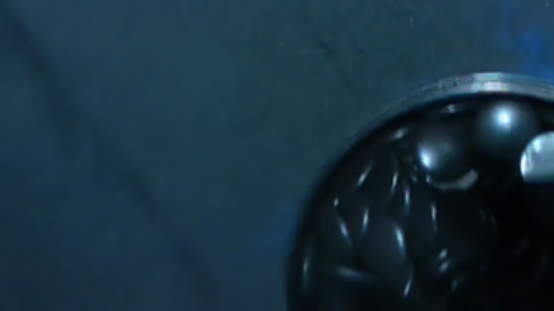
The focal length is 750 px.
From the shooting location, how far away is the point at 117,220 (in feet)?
1.008

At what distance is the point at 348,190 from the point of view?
0.241 meters

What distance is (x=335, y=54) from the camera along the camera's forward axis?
0.277 metres

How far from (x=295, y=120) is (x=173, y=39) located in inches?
2.20

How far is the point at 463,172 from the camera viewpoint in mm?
230

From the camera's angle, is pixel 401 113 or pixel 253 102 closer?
pixel 401 113

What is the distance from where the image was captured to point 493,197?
0.744 feet

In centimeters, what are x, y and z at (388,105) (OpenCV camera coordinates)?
(4.1, -1.8, 27.5)

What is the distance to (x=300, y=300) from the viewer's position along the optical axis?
0.247 metres

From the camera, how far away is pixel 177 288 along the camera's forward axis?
305 mm

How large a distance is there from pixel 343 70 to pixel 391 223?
6.7 cm

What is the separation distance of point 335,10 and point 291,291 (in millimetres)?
103

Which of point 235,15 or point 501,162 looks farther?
point 235,15

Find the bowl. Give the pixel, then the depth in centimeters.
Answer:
(486, 218), 22.8 centimeters

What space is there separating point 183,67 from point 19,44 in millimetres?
67

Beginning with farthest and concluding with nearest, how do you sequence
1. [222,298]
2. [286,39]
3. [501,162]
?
[222,298]
[286,39]
[501,162]

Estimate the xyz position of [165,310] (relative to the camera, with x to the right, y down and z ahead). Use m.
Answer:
(-0.044, 0.061, 0.308)

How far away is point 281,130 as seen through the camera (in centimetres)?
28.6
